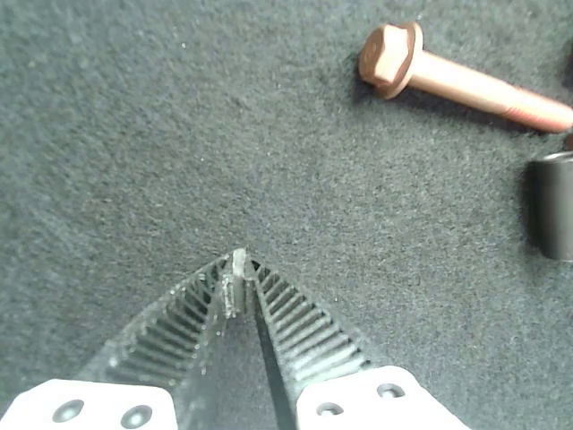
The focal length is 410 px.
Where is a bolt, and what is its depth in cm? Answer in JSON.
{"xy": [466, 75], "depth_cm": 14.1}
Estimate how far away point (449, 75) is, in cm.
14.0
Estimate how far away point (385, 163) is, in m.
0.155
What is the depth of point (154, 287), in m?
0.143
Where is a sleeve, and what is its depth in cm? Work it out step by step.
Pixel: (555, 206)
Edges: (548, 155), (548, 257)
Apparent size = 257 - 155 = 102 px
Physical size: about 4.1 cm
Distance = focal length * physical size / apparent size = 410 * 4.1 / 102 = 16.5 cm
